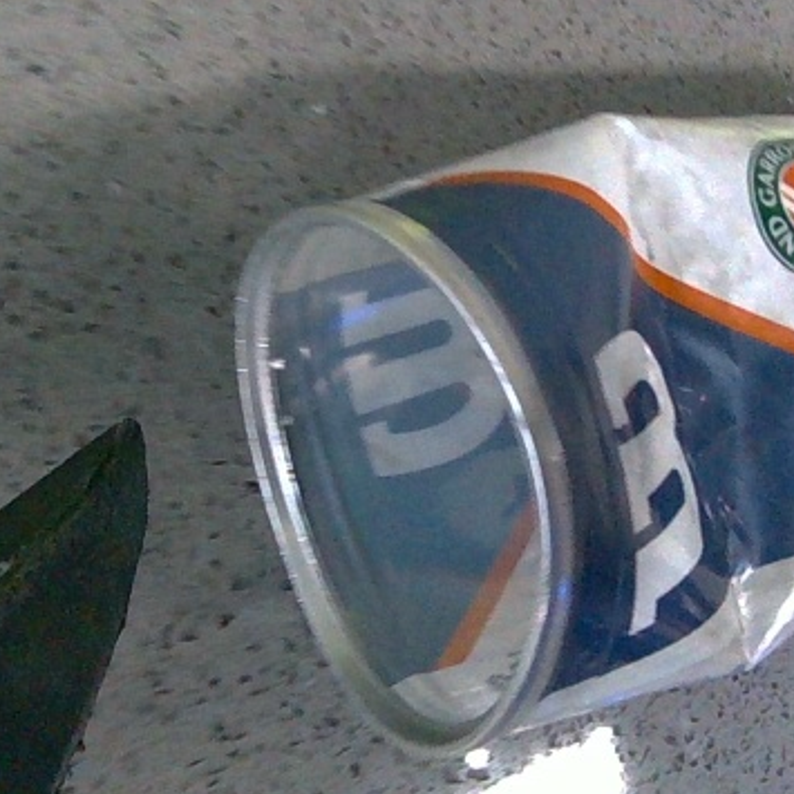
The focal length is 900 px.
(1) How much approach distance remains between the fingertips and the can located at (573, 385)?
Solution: 1.0 centimeters.
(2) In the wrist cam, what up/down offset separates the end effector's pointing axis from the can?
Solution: 0.3 centimeters up.
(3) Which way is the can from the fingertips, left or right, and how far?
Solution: 1.0 centimeters right.
